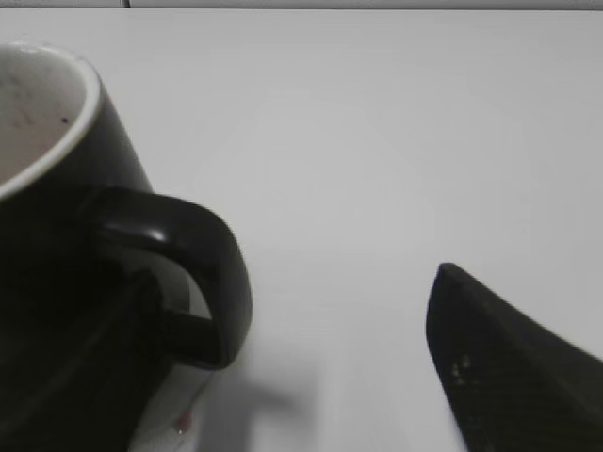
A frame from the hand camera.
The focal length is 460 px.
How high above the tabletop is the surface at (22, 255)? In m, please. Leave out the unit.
0.076
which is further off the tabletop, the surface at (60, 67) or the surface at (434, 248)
surface at (60, 67)
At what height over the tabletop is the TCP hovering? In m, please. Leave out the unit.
0.041
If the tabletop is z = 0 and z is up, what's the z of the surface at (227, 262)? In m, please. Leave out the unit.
0.066
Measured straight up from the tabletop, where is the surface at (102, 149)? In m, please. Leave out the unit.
0.082
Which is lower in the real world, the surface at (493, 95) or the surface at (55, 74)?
surface at (493, 95)
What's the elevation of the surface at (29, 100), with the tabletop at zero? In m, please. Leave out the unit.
0.072
